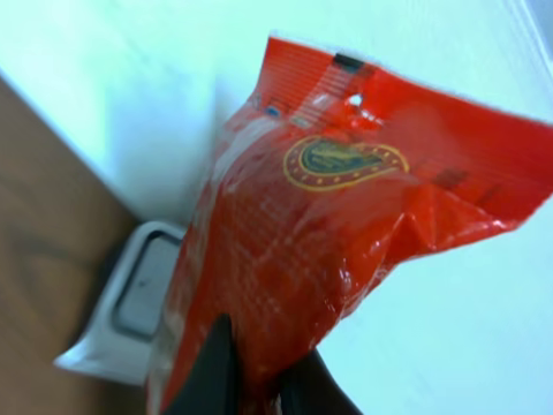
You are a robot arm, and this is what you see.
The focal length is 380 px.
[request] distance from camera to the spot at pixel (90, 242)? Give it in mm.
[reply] around 345 mm
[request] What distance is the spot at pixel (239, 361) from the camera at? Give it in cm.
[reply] around 7.8 cm
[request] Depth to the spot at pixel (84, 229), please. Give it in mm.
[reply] around 344 mm
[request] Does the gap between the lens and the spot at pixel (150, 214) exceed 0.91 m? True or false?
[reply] false
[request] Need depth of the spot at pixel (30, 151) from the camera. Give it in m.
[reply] around 0.329 m
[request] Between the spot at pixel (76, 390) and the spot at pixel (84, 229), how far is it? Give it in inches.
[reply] around 5.5 in
